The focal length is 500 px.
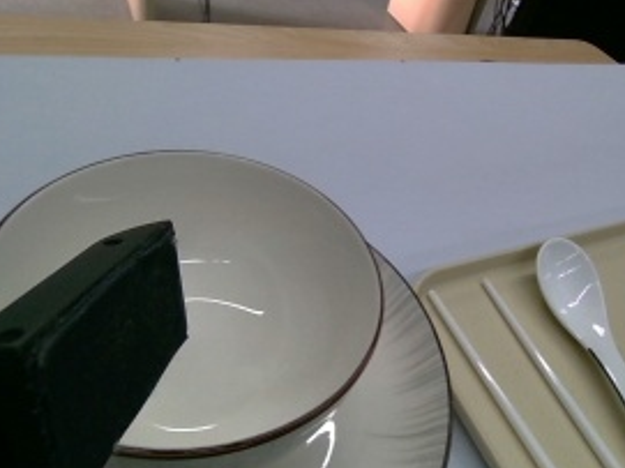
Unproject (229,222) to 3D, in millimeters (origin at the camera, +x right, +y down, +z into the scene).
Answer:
(-32, -5, 207)

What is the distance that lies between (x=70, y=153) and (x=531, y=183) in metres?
0.305

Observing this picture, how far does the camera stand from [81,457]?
2.66 inches

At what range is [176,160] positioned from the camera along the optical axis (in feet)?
0.648

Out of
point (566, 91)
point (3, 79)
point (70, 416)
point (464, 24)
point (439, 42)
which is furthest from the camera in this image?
point (464, 24)

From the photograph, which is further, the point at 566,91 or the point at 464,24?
the point at 464,24

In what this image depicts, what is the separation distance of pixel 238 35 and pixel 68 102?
19.7cm

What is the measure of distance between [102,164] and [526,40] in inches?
24.44

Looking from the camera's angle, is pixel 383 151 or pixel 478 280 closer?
pixel 478 280

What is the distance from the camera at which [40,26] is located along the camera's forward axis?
16.91 inches

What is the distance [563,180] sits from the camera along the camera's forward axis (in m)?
0.371

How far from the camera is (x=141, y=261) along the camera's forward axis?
8.1 centimetres

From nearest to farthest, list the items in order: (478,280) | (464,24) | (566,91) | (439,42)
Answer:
(478,280) → (566,91) → (439,42) → (464,24)

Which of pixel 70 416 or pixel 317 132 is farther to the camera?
pixel 317 132

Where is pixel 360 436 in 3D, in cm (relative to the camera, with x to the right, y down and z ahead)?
(2.0, 8.1, 20.0)

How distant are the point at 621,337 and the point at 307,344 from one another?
7.60 inches

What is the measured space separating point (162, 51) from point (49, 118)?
14.3 cm

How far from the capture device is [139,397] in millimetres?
80

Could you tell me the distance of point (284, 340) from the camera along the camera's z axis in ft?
0.644

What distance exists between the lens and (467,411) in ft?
0.691

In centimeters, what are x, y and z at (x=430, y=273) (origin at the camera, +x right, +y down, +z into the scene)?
(6.2, 2.1, 25.7)

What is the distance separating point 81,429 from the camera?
2.66 inches

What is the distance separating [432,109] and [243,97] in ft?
0.506
